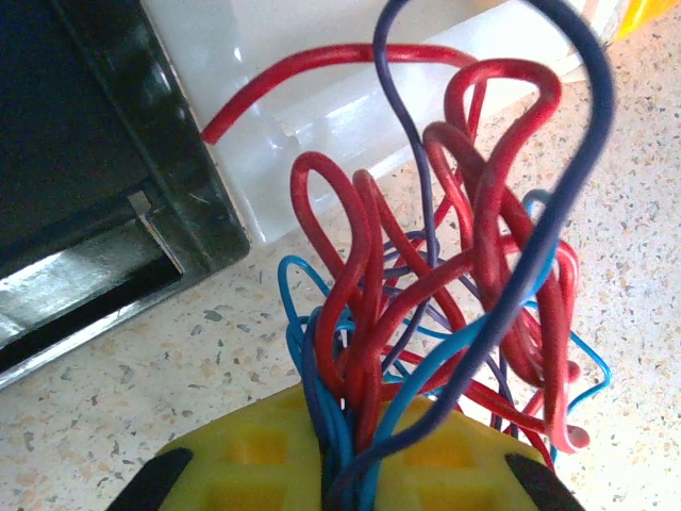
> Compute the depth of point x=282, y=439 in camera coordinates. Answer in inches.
2.7 in.
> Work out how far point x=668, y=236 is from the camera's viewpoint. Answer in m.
0.165 m, roughly.
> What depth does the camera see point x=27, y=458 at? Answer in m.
About 0.105 m.
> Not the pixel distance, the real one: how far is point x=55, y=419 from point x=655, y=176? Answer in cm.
It's about 22.2 cm.
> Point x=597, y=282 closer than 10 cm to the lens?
no
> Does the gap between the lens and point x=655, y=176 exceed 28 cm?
no
